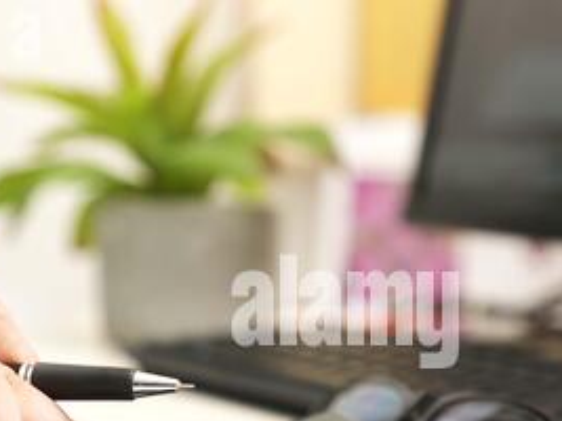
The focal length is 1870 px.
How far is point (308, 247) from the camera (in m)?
1.539
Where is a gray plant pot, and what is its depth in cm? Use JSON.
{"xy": [177, 266], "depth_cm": 120.5}
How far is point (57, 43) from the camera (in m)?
1.711
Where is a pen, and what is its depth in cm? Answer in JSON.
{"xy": [95, 382], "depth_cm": 64.8}
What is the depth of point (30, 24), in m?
1.620
